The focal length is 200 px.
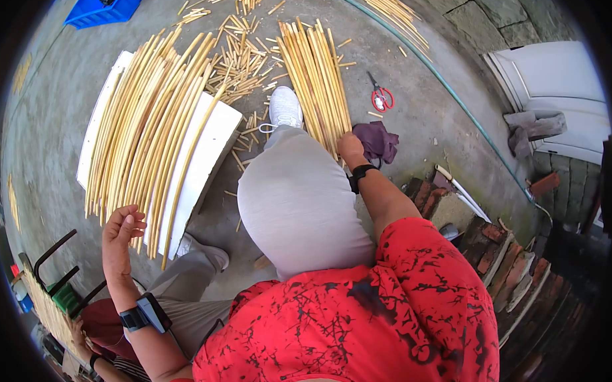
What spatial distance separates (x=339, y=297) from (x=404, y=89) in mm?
768

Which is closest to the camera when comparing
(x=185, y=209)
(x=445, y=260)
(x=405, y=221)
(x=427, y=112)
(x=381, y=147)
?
(x=445, y=260)

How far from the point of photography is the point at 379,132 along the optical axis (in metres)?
0.618

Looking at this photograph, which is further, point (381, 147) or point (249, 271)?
point (249, 271)

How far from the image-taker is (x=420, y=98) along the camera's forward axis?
0.672m

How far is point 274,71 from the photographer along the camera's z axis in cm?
56.9

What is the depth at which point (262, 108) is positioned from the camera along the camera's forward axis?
1.928 feet

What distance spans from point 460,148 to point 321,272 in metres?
0.942

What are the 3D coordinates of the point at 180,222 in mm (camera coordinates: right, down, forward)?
(-289, 75, 402)

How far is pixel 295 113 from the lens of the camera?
1.863 feet

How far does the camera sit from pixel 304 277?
21.1 centimetres

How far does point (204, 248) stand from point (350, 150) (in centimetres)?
55.4

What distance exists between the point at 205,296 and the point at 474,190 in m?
1.415

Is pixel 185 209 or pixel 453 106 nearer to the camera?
pixel 185 209

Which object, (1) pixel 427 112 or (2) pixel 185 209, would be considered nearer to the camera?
(2) pixel 185 209

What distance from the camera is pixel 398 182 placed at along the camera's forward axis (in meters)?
0.735

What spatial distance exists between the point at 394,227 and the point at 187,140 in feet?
1.355

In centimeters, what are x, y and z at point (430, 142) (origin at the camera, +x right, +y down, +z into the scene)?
(51.9, -20.1, 71.6)

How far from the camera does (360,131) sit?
2.120 feet

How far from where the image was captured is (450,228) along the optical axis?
0.545 m

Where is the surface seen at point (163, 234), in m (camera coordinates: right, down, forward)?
(-0.341, 0.106, 0.395)

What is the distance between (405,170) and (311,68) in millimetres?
506

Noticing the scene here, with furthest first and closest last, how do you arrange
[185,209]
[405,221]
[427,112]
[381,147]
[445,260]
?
1. [427,112]
2. [381,147]
3. [185,209]
4. [405,221]
5. [445,260]
